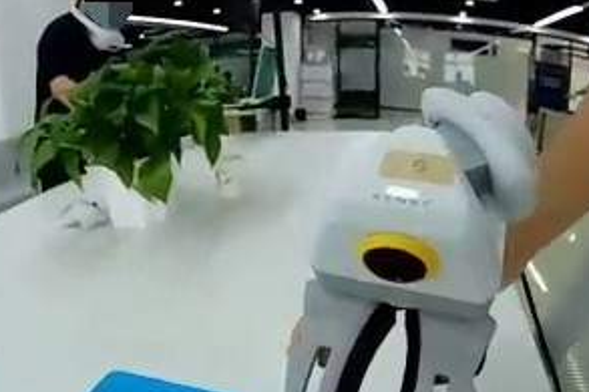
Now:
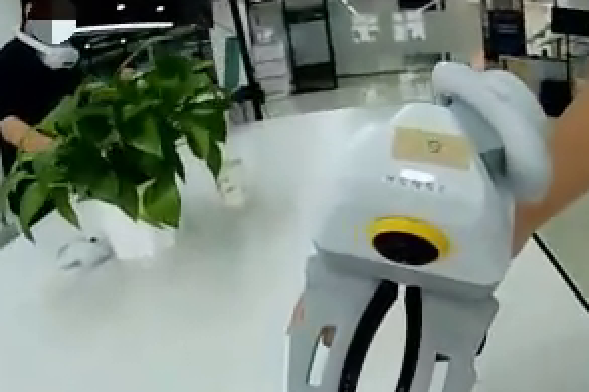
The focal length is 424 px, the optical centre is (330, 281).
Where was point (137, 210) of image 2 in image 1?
[132, 180]
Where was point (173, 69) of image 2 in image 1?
[188, 60]
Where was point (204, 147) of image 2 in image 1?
[201, 135]
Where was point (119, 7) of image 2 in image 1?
[177, 2]
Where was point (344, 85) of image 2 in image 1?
[387, 116]
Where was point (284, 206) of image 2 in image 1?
[273, 204]
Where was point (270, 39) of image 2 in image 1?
[321, 59]
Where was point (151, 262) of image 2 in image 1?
[142, 233]
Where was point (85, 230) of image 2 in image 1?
[87, 193]
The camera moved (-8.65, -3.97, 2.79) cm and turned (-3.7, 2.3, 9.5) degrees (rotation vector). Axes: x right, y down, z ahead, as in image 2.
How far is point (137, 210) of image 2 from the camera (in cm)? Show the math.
Same point in image 1: (132, 180)
Lens distortion: too large to triangulate
Estimated depth ~ 54.2 cm
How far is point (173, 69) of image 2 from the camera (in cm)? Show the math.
Same point in image 1: (188, 60)
Lens distortion: too large to triangulate
Estimated depth ~ 56.0 cm
